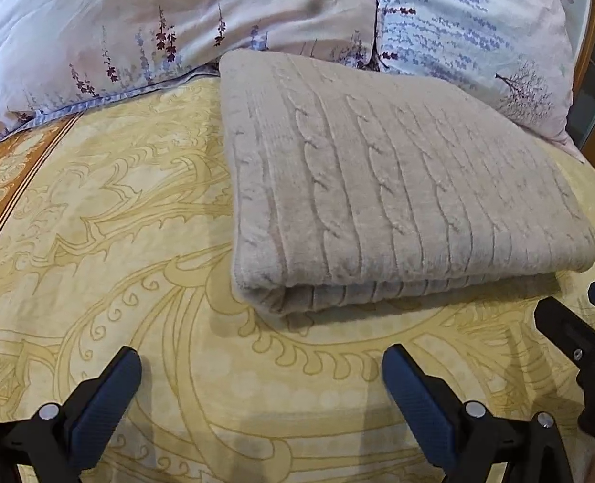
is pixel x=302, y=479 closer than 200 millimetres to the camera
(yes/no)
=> yes
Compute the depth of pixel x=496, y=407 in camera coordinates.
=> 101 millimetres
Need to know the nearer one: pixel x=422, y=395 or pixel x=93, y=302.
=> pixel x=422, y=395
